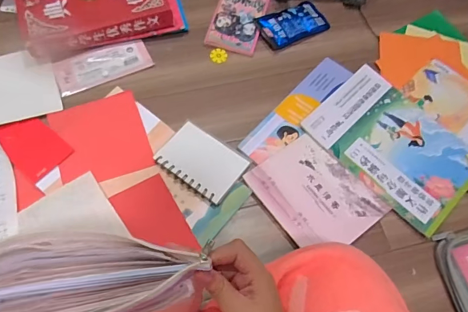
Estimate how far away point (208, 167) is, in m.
0.594
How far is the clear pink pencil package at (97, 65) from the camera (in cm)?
68.8
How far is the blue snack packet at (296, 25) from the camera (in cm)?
73.9
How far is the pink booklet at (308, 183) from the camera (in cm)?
59.1
